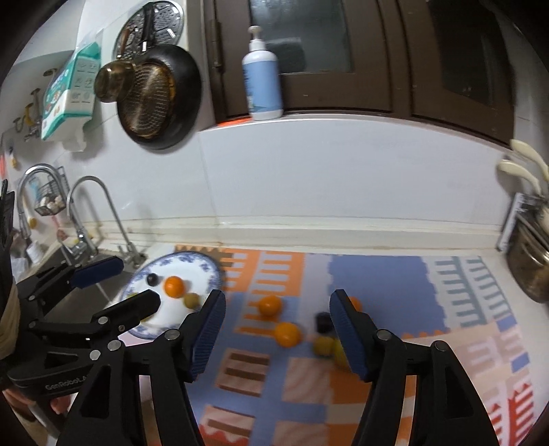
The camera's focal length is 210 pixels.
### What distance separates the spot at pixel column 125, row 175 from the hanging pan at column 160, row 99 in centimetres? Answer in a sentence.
The distance separating the spot at pixel column 125, row 175 and the hanging pan at column 160, row 99 is roughly 25.4 centimeters.

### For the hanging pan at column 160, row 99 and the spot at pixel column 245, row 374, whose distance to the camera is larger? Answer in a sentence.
Checking the hanging pan at column 160, row 99 against the spot at pixel column 245, row 374, the farther from the camera turns out to be the hanging pan at column 160, row 99.

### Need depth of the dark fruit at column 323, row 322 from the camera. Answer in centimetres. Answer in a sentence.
From the viewpoint of this photo, the dark fruit at column 323, row 322 is 25.2 centimeters away.

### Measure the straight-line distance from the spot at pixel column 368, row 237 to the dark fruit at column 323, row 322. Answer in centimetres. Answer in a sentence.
Between the spot at pixel column 368, row 237 and the dark fruit at column 323, row 322, the distance is 21.0 centimeters.

